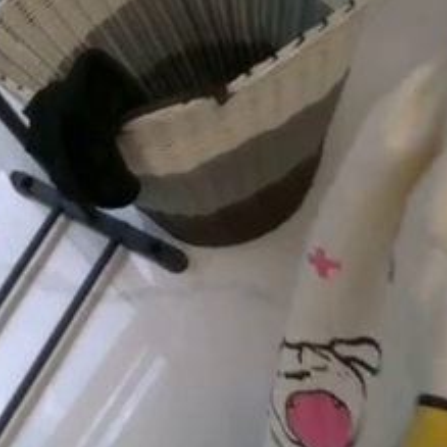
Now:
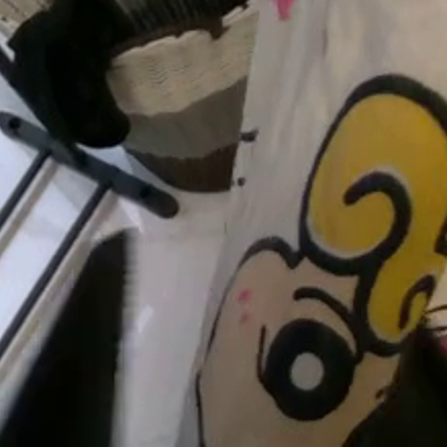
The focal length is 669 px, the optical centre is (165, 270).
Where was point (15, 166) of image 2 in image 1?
[28, 223]
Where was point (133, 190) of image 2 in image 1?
[144, 246]
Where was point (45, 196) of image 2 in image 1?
[58, 251]
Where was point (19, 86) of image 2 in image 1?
[34, 151]
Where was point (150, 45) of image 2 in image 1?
[159, 112]
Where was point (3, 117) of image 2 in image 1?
[16, 176]
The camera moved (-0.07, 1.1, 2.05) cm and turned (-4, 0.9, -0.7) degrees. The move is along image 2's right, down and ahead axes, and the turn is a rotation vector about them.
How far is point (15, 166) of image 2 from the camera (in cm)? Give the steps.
Same point in image 1: (28, 223)
Lens distortion: small
With the camera's turn undone = (28, 223) rotated by (4, -0.9, 0.7) degrees = (17, 174)
Shift in y = 174 - 166 = 8 px, too small to triangulate
Estimated depth ≈ 126.9 cm
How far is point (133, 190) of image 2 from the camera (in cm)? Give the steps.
Same point in image 1: (144, 246)
Lens distortion: small
With the camera's turn undone = (144, 246) rotated by (4, -0.9, 0.7) degrees = (134, 199)
Shift in y = 199 - 190 = 9 px, too small to triangulate
Estimated depth ≈ 117.7 cm
